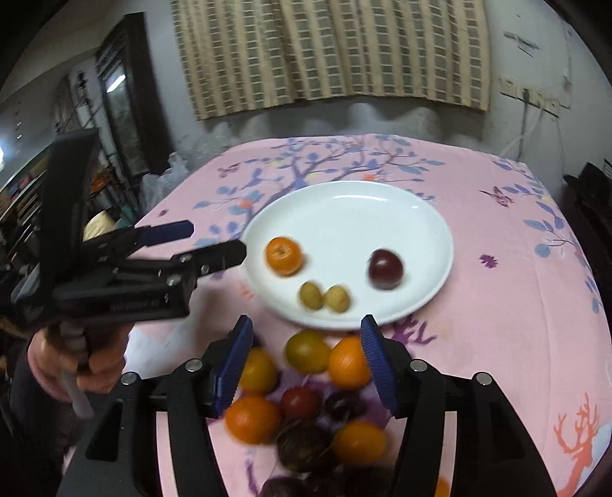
A point one quarter of the way from the tangerine at (284, 255) toward the dark red plum lies on which side of the tangerine at (284, 255), right or left?
A: left
B: right
B: right
If this photo were rotated 180 degrees, would the dark red plum end up to the right or left of the tangerine at (284, 255)?
A: right
B: left
B: left
